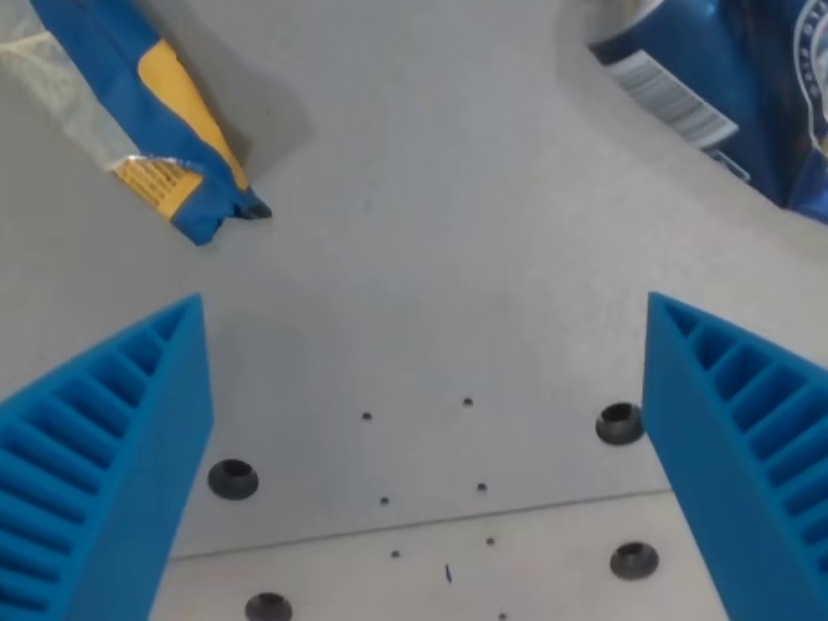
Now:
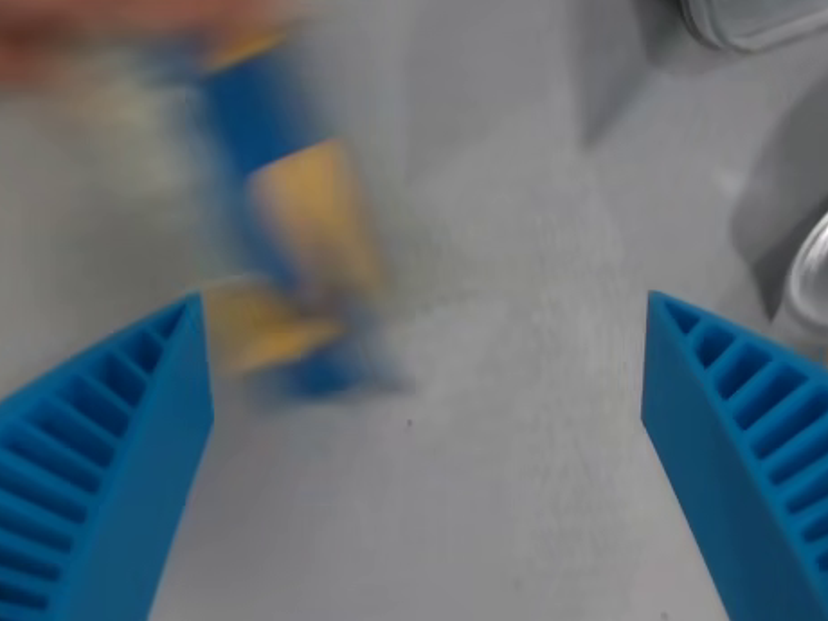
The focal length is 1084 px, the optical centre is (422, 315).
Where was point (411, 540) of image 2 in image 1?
[406, 295]
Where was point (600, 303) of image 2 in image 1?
[468, 55]
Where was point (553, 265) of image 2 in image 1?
[421, 38]
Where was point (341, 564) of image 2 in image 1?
[362, 331]
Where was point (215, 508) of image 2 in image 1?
[254, 317]
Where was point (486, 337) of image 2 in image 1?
[395, 113]
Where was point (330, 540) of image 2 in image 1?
[346, 315]
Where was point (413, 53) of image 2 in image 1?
out of view
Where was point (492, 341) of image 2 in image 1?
[401, 115]
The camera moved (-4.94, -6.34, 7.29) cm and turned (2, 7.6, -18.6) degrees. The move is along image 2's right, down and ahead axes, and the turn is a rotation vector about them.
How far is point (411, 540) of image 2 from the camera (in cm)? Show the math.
Same point in image 1: (406, 295)
Lens distortion: small
Without the rotation = (406, 295) rotated by (-2, -7.6, 18.6) degrees = (265, 305)
Shift in y = 305 - 540 = -235 px
Pixels from centre = 305 - 315 = -10 px
Depth = (focal length * move down - pixels from centre * move ahead) / shift = (1084 * (-6.34) - (-10) * 7.29) / (-235) = (-6872.56 - (-72.9)) / (-235) = -6799.66 / (-235) = 28.9 cm
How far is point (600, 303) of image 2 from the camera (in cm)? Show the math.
Same point in image 1: (468, 55)
Lens distortion: small
Without the rotation = (468, 55) rotated by (-2, -7.6, 18.6) degrees = (401, 99)
Shift in y = 99 - 303 = -204 px
Pixels from centre = 99 - 315 = -216 px
Depth = (focal length * move down - pixels from centre * move ahead) / shift = (1084 * (-6.34) - (-216) * 7.29) / (-204) = (-6872.56 - (-1574.64)) / (-204) = -5297.92 / (-204) = 26.0 cm
